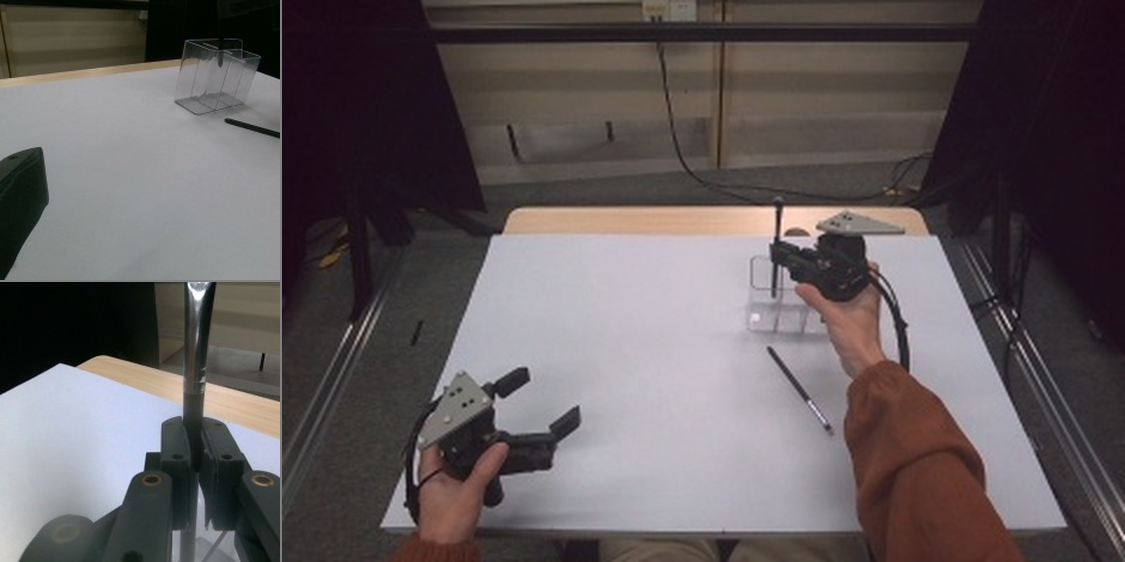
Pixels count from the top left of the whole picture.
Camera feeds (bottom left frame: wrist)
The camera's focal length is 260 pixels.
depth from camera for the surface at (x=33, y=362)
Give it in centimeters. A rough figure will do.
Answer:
~89 cm
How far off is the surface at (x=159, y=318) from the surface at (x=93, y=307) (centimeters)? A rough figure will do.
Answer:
~72 cm
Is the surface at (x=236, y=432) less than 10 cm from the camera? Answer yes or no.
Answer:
no
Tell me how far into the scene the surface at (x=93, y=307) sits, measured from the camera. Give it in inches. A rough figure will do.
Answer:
~39 in
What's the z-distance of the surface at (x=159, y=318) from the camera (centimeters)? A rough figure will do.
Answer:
~161 cm
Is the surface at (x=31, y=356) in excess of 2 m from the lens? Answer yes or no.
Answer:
no
